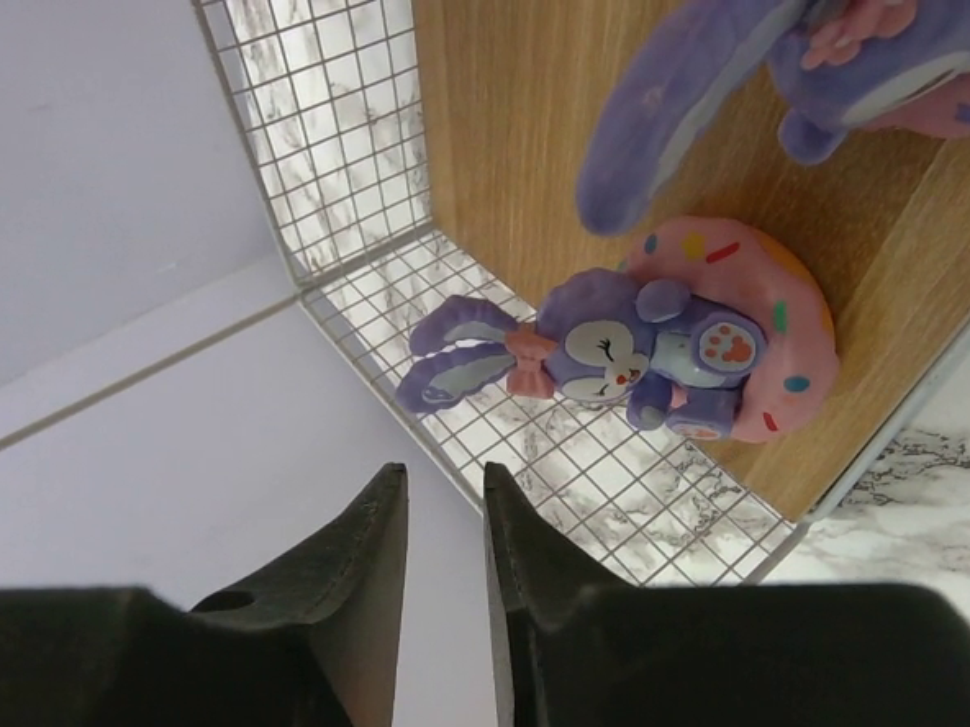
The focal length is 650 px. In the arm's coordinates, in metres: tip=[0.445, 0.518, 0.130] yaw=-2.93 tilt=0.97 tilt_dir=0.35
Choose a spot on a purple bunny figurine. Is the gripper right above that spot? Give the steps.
Purple bunny figurine: pixel (633, 352)
Spot straight below the gripper: (587, 391)
Gap right in the picture ≈ 0.003 m
Gap up in the picture ≈ 0.013 m
Picture right, in the arm's axes = (cos(yaw), sin(yaw)) = (cos(-2.93), sin(-2.93)) = (-0.978, -0.210)
Picture up, in the arm's axes = (-sin(yaw), cos(yaw)) = (0.210, -0.978)
Move = gap right × picture right + gap up × picture up = 0.003 × (-0.978, -0.210) + 0.013 × (0.210, -0.978) = (0.000, -0.013) m
New position = tip + move = (0.445, 0.518) + (0.000, -0.013) = (0.445, 0.505) m
Distance to move = √(0.000² + (-0.013)²) = 0.013 m
Lined up (within 0.02 m)? 0.013 < 0.02, so yes
